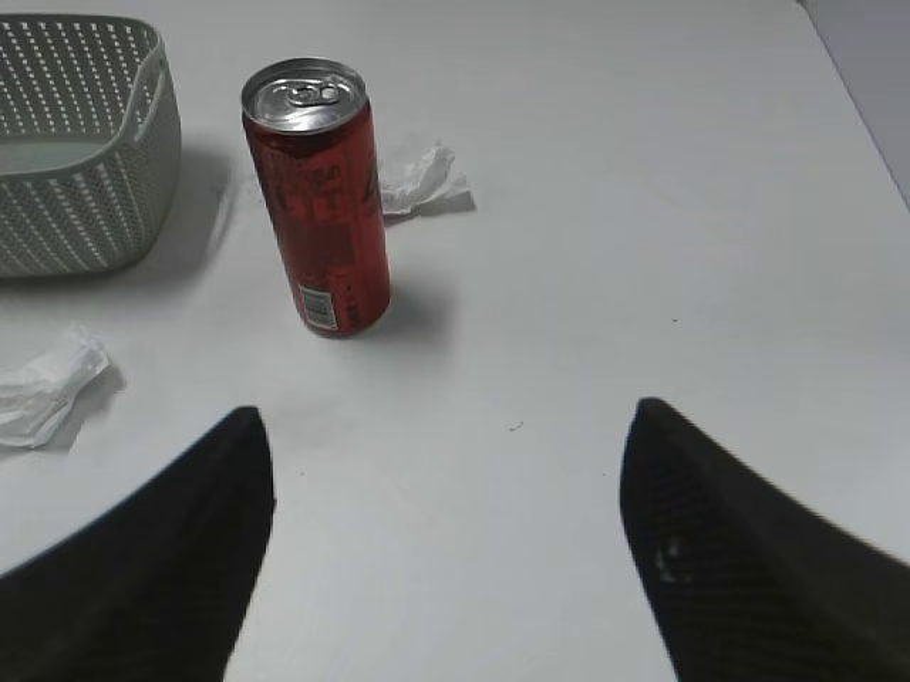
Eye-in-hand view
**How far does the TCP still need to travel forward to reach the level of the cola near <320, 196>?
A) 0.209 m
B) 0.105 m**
A) 0.209 m

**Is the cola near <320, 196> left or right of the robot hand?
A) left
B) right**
A) left

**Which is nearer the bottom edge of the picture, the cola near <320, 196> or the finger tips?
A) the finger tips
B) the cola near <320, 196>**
A) the finger tips

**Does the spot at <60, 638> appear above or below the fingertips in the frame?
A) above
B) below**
B) below

